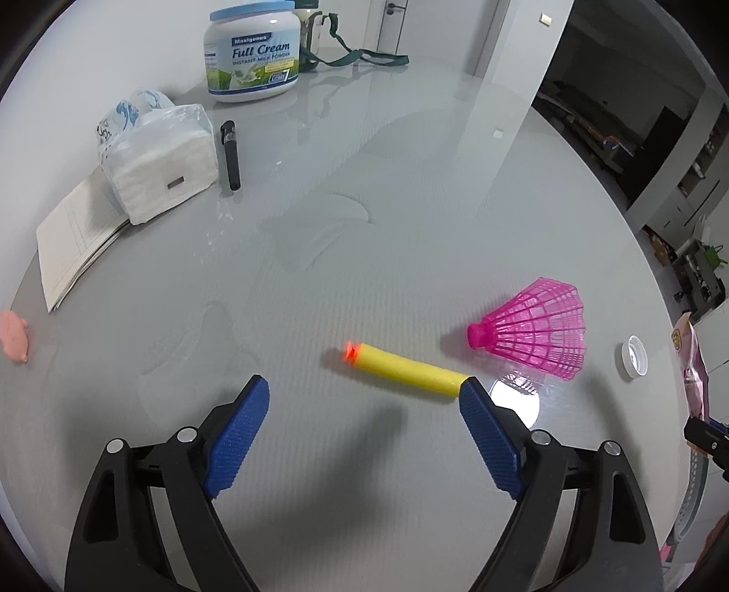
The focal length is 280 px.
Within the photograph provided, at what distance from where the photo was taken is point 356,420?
0.130 m

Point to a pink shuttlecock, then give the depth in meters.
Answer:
[538,335], 0.134 meters

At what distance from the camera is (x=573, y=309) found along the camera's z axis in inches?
5.11

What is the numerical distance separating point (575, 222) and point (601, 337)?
15.9 centimetres

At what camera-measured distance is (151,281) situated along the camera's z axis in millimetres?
148

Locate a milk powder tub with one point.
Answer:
(253, 57)

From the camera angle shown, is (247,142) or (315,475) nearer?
(315,475)

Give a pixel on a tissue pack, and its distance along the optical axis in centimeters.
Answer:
[157, 157], 14.0 centimeters

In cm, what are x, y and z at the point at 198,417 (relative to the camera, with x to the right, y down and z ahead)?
(-8.6, 5.8, 11.7)

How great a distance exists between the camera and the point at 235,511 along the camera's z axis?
0.318 ft

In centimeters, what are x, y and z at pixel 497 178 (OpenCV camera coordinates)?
(14.7, -14.1, 26.3)

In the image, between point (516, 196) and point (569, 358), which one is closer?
point (569, 358)

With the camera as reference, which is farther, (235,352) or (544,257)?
(544,257)

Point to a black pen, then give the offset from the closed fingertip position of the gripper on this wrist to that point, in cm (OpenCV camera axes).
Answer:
(230, 155), offset (-12.2, -17.0, 7.5)

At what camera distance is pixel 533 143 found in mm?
368

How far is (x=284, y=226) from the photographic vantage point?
0.184 metres

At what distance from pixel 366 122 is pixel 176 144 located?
0.222 m

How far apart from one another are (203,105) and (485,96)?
603 mm

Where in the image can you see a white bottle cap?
(634, 356)

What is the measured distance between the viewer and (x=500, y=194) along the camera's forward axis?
246mm

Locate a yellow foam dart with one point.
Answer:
(406, 375)

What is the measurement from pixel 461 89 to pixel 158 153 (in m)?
0.635

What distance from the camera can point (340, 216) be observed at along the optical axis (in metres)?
0.195
